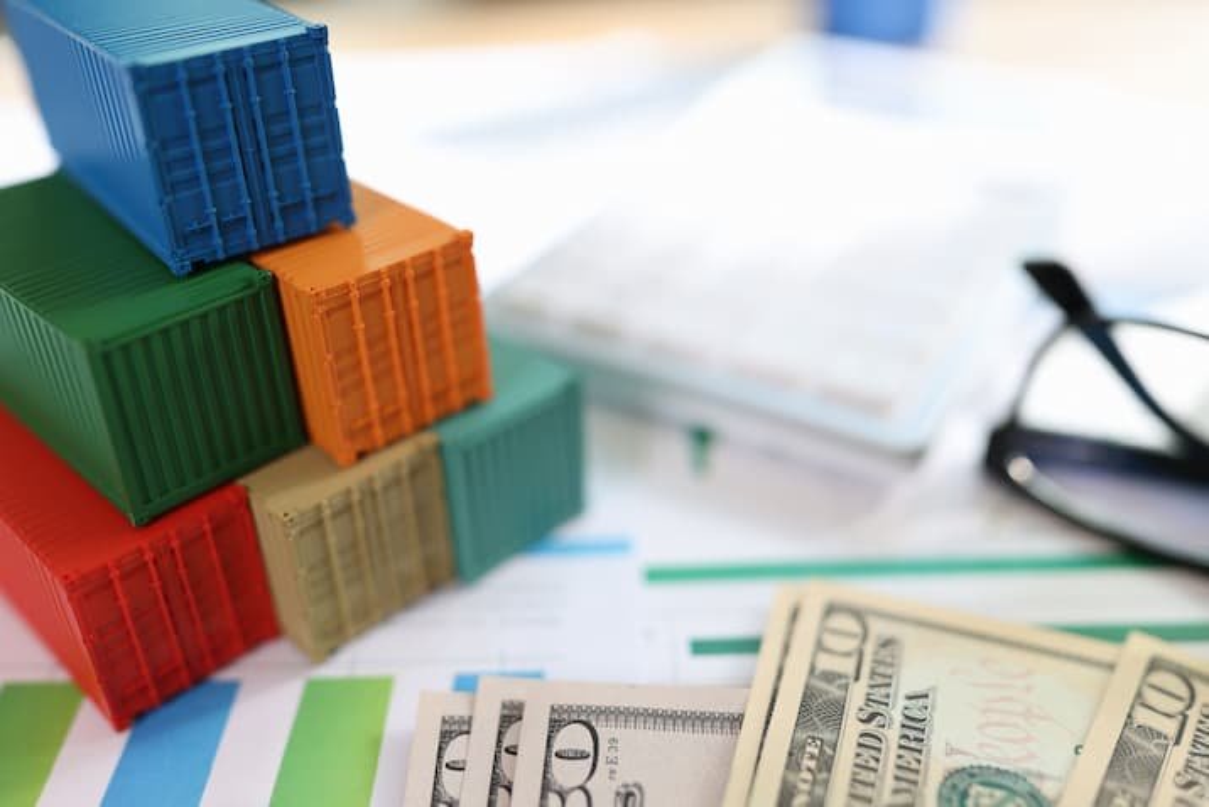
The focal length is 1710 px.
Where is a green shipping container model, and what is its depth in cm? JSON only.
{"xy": [514, 460], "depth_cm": 33.0}
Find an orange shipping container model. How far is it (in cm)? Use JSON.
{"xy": [382, 324], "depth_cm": 29.9}
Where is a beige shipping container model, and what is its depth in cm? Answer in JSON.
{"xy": [352, 537], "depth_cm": 31.3}
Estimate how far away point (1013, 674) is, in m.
0.31
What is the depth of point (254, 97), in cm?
28.3
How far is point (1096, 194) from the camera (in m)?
0.42
